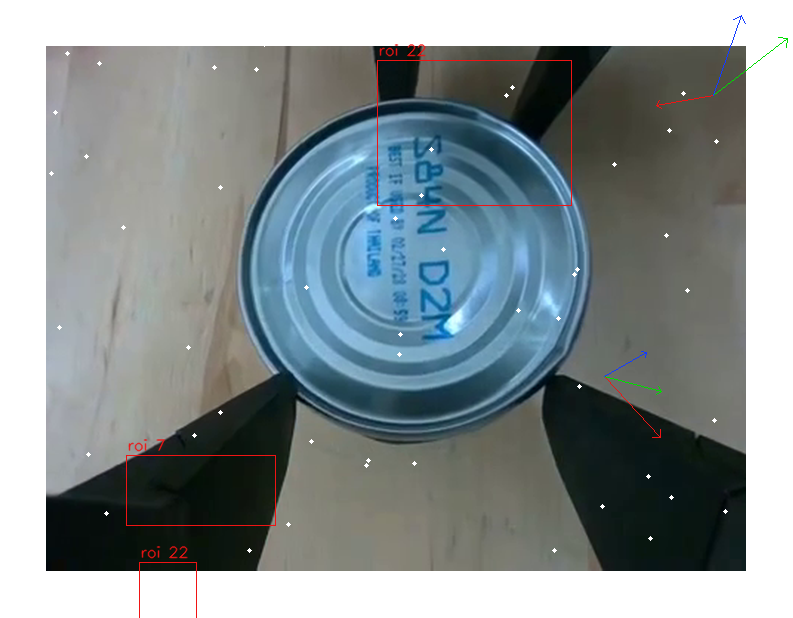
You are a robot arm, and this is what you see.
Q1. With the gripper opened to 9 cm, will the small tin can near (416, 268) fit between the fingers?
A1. yes

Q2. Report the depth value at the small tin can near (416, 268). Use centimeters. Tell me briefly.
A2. Approximately 9.7 cm.

